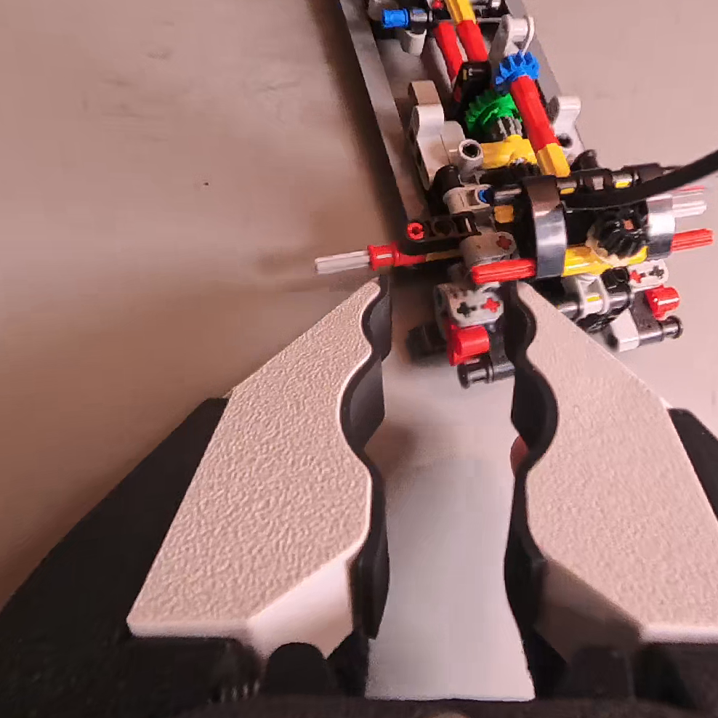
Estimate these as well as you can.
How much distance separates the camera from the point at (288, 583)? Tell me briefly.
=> The depth of the point at (288, 583) is 7.0 cm.
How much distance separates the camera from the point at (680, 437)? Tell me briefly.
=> The depth of the point at (680, 437) is 8.1 cm.
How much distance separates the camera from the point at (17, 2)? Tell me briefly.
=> The depth of the point at (17, 2) is 20.6 cm.
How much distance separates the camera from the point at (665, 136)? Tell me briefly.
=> The depth of the point at (665, 136) is 21.5 cm.
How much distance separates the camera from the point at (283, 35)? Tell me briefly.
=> The depth of the point at (283, 35) is 21.2 cm.
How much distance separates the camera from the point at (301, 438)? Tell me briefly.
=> The depth of the point at (301, 438) is 9.0 cm.
